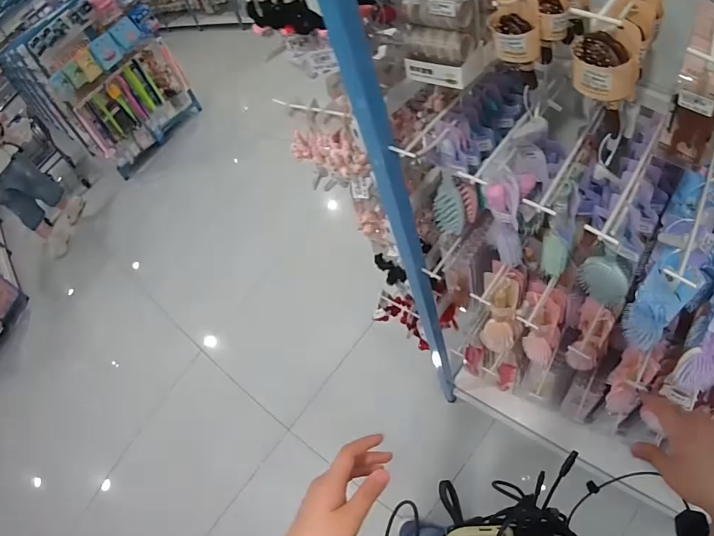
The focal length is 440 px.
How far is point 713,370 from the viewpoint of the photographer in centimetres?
48.4

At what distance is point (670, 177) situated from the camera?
521 millimetres

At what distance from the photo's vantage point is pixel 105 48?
227.6cm

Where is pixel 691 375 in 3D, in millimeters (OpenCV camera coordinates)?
(519, 158, 526)

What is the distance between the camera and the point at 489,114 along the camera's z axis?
0.700m

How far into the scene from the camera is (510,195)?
59.6 cm

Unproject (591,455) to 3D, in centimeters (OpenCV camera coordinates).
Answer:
(68.5, 54.4, 107.9)

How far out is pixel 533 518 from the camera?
42.8 centimetres

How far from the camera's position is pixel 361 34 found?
0.456 m

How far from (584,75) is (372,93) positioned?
0.252m

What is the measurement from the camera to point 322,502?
0.332 m

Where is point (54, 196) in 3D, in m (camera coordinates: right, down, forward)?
(-1.996, -0.506, 2.375)

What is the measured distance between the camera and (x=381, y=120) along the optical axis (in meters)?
0.548
